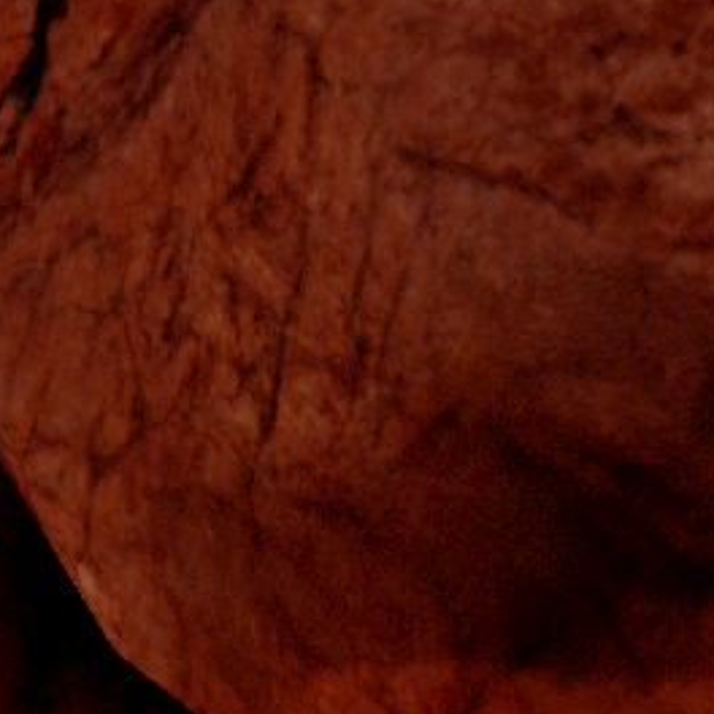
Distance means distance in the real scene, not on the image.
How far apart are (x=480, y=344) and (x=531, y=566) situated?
113 cm

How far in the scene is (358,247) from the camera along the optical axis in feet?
15.7

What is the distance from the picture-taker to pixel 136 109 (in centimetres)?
607

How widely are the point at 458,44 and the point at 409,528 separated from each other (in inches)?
101

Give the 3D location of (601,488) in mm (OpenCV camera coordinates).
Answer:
(1108, 597, 4090)

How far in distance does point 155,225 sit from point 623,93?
11.1 feet

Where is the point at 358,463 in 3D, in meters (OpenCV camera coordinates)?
(-0.01, 0.60, 4.97)

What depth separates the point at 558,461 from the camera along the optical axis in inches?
166

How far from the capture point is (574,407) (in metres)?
4.11

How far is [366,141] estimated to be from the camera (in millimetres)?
4704

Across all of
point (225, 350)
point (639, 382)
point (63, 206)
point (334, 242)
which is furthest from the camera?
point (63, 206)

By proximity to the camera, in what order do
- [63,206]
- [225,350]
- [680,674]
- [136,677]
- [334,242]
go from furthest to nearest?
[136,677] → [63,206] → [225,350] → [334,242] → [680,674]

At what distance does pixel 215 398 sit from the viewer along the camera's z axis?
5.79m

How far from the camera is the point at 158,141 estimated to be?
236 inches

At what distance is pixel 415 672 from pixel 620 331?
2.34 metres

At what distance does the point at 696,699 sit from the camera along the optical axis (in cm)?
421

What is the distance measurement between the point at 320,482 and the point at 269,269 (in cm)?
134

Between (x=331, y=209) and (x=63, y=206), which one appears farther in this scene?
(x=63, y=206)

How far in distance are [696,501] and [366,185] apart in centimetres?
227

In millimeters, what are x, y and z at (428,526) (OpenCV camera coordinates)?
(369, 909, 4752)

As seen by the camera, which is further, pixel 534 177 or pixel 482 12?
pixel 482 12

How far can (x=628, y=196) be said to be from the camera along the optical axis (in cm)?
381

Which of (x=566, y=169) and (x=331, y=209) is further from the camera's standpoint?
(x=331, y=209)
